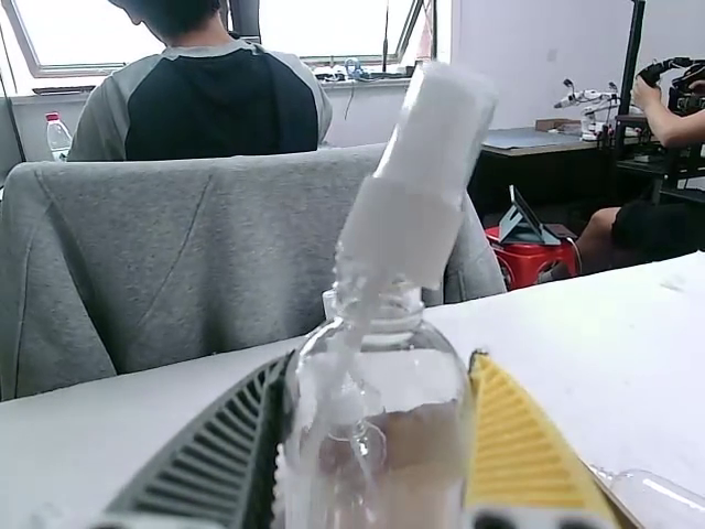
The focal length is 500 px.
Of the small red-capped drink bottle near 55,135 and point 609,313, the one with the larger depth is the small red-capped drink bottle near 55,135.
Relative to the camera, point 109,121 sits at a depth of 667 mm.
A straight line from the small red-capped drink bottle near 55,135 to point 641,482 would be 1190 mm long.
The nearer to the camera, of point 641,482 and point 29,393, is point 641,482.
The range from the camera to point 307,359 is 123 mm.
Looking through the camera, point 654,474 is about 341 mm away.
